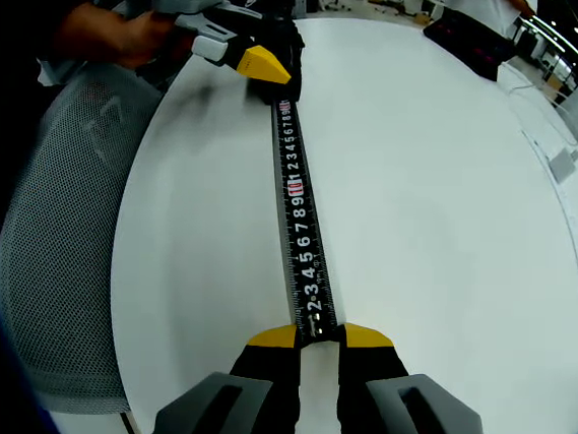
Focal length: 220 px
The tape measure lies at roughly 11.7cm from the camera.
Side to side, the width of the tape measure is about 2.3cm.
